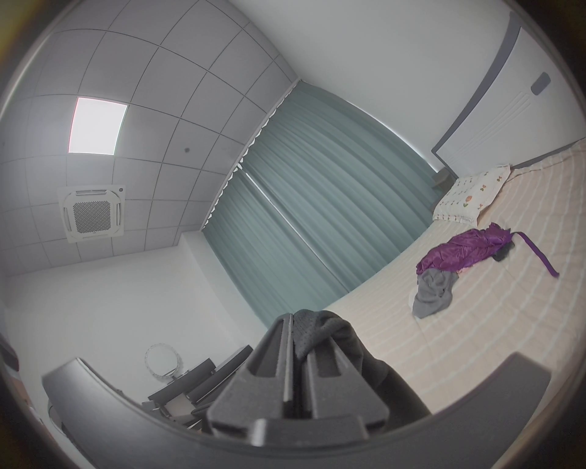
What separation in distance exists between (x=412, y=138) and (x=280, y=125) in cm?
172.2

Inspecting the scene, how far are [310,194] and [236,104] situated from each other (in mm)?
1541

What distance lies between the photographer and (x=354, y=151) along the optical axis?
5.399 ft

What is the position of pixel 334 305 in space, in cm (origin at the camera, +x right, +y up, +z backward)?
(43.4, -72.0, -150.9)

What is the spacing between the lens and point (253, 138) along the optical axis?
2249mm

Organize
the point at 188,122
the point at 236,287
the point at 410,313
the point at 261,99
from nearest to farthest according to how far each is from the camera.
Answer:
the point at 410,313 < the point at 188,122 < the point at 261,99 < the point at 236,287

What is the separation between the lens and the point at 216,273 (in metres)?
2.688

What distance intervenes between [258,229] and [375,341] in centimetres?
210.3

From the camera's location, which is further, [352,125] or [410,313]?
[352,125]

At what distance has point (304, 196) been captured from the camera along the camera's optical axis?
1.993 meters

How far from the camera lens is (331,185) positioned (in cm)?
182.4

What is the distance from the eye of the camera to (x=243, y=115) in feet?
5.976

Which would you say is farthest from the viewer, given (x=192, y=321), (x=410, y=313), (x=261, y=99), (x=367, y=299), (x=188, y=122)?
(x=192, y=321)

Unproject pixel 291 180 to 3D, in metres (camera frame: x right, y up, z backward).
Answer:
(-0.007, 0.726, -2.048)

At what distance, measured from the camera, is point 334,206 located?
6.013ft

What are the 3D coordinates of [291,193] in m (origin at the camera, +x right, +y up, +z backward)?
(-0.020, 0.553, -2.077)

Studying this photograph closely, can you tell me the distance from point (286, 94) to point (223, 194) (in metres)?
1.972

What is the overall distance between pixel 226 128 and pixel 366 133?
1.806 meters

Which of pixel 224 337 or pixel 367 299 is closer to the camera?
pixel 367 299

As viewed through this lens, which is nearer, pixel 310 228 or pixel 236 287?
pixel 310 228

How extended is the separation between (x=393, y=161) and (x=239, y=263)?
271.2cm

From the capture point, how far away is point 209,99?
1.345 metres

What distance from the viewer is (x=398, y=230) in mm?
1532
